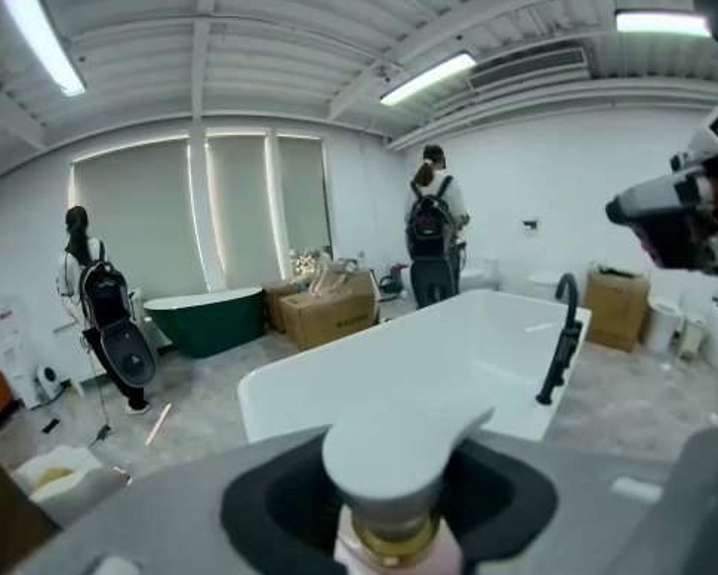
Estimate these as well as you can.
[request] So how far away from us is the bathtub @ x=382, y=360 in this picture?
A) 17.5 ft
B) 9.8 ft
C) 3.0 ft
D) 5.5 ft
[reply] C
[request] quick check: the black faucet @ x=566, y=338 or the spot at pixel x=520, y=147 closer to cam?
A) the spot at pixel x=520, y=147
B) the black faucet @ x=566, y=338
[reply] B
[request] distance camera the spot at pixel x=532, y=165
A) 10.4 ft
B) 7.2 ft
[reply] B
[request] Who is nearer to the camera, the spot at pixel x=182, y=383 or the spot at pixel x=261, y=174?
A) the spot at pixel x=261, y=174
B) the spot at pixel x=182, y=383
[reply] B
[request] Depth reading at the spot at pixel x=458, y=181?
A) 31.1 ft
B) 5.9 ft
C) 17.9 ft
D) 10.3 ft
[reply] D
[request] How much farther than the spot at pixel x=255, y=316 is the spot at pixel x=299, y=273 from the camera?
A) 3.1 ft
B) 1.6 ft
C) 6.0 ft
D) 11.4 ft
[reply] A
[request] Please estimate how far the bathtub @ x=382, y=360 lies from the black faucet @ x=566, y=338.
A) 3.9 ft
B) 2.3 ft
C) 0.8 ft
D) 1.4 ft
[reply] B
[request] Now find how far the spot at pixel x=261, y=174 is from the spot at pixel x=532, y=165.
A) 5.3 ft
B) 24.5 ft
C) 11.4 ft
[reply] C
